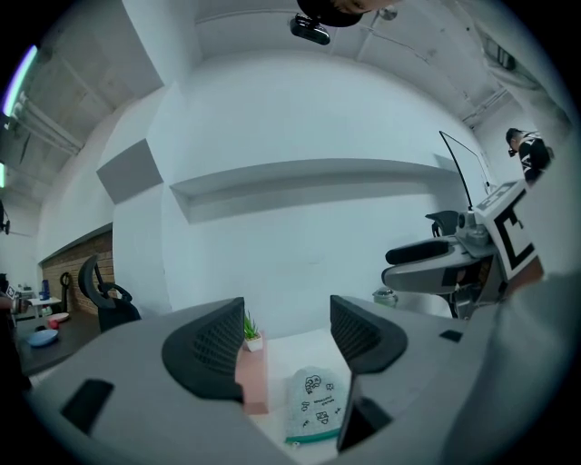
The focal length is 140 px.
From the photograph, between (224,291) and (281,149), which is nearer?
(281,149)

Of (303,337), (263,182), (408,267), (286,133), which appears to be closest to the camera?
(408,267)

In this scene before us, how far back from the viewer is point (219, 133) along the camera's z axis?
1.698 feet

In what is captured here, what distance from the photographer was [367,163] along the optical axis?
591 millimetres

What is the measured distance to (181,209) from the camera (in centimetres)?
55.7

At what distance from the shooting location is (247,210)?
64.2 centimetres

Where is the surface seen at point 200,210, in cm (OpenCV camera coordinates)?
(-45.3, -10.7, 62.3)

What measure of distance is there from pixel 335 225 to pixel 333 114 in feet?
1.964

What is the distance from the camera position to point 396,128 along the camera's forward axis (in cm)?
62.5

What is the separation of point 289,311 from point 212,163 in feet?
2.443

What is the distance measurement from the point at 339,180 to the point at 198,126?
804 mm

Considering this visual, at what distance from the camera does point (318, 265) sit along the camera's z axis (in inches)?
24.86

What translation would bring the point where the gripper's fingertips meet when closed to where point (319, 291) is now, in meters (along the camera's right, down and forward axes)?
(0.134, 0.237, 0.503)

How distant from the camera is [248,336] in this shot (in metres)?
0.357

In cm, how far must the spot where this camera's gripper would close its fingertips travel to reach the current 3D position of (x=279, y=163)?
53.3

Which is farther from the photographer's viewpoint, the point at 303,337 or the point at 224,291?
the point at 224,291

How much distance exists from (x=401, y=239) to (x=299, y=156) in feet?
2.464

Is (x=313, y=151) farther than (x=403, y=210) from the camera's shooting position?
No

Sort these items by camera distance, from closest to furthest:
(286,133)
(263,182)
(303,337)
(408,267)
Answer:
(408,267) → (303,337) → (286,133) → (263,182)

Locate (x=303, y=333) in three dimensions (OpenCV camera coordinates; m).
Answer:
(0.062, 0.437, 0.501)

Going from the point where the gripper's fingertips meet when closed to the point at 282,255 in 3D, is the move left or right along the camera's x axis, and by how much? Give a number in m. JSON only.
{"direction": "left", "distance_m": 0.038}

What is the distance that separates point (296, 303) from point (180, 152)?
2.983 feet

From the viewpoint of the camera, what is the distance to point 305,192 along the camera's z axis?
26.70 inches

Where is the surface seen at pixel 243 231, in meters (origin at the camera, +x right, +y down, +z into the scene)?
(-0.214, 0.000, 0.627)

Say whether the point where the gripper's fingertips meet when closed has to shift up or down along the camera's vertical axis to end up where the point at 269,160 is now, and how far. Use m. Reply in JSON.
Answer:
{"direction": "up", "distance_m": 0.340}

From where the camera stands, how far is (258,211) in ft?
2.117

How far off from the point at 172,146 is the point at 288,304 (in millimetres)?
941
